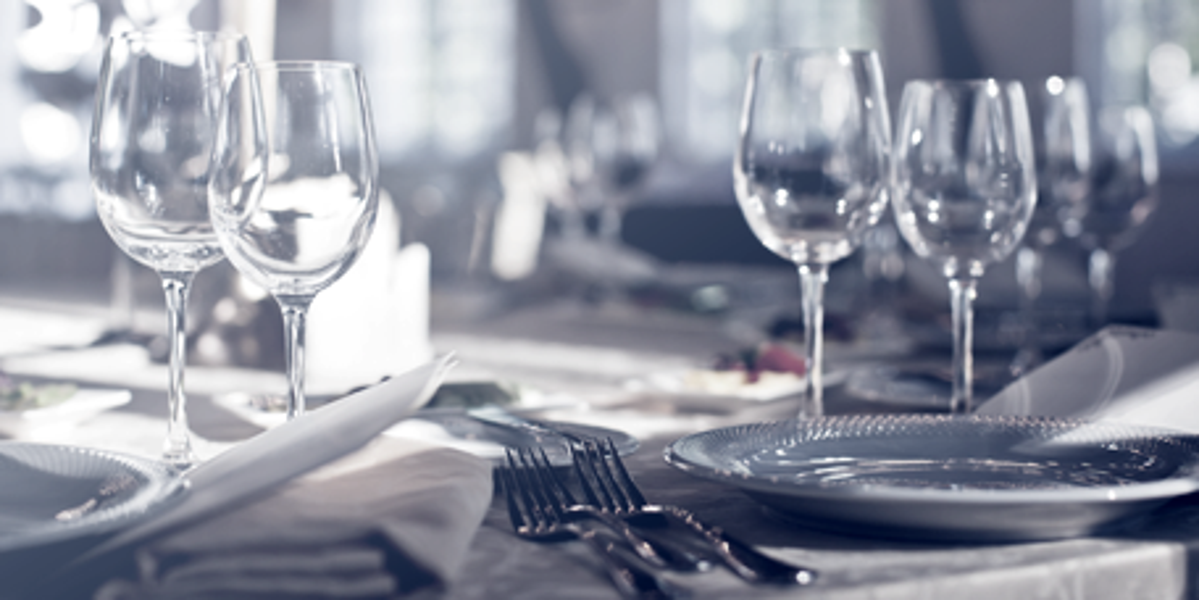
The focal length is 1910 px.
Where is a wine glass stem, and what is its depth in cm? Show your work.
Pixel: (177, 369)
Edge pixels: (177, 272), (180, 469)
Apparent size = sqrt((180 - 177)^2 + (469 - 272)^2) = 197 px
Physical size: about 9.5 cm
Depth = focal length * physical size / apparent size = 1910 * 9.5 / 197 = 92.1 cm
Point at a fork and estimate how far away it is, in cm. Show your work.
Pixel: (648, 514)
Edge pixels: (571, 459), (811, 582)
Apparent size = sqrt((811 - 571)^2 + (582 - 459)^2) = 270 px
Physical size: about 11.6 cm
Depth = focal length * physical size / apparent size = 1910 * 11.6 / 270 = 82.1 cm
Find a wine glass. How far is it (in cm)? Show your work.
Pixel: (164, 169)
Edge pixels: (159, 32), (174, 464)
Apparent size = sqrt((174 - 159)^2 + (464 - 32)^2) = 432 px
Physical size: about 20.8 cm
Depth = focal length * physical size / apparent size = 1910 * 20.8 / 432 = 92.0 cm
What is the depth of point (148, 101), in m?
0.92
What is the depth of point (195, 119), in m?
0.92
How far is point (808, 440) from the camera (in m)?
0.91
